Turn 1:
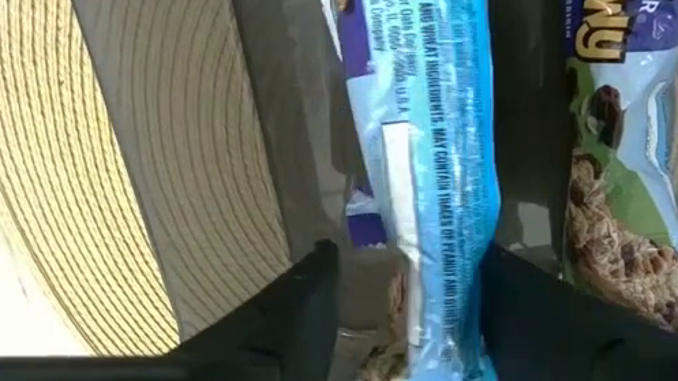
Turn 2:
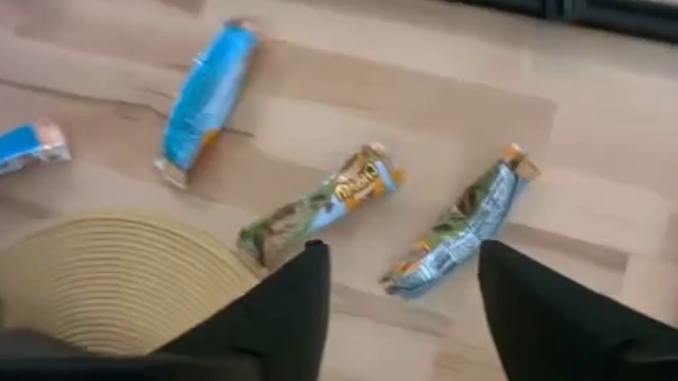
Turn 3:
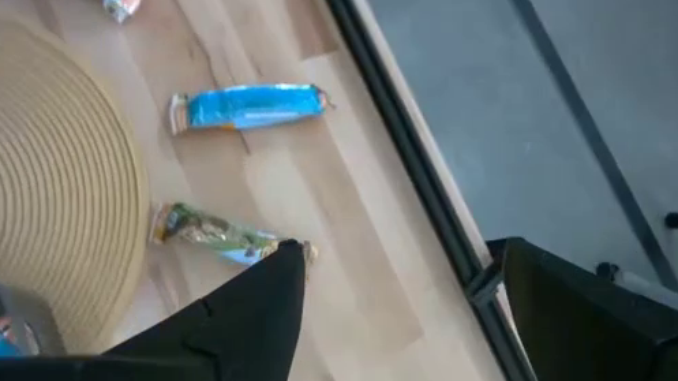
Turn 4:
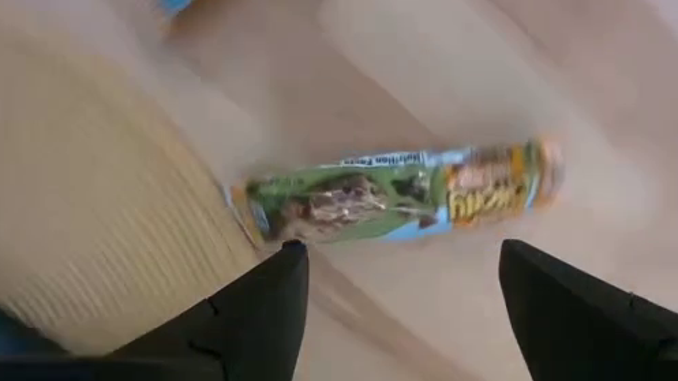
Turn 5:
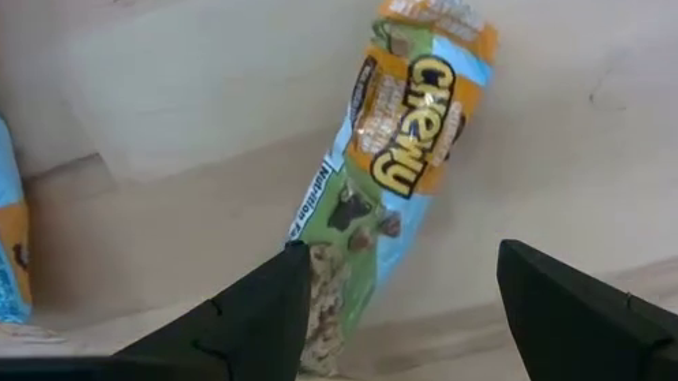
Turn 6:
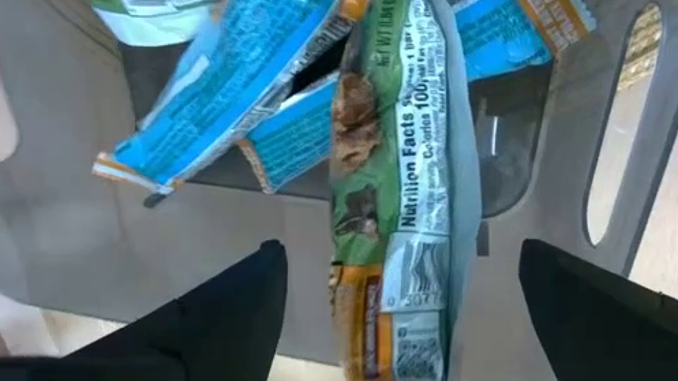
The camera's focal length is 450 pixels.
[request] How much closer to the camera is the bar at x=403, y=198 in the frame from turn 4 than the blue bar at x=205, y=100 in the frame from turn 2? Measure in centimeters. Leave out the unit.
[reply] 15
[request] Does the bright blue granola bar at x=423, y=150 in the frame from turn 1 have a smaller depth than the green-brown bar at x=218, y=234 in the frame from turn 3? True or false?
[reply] true
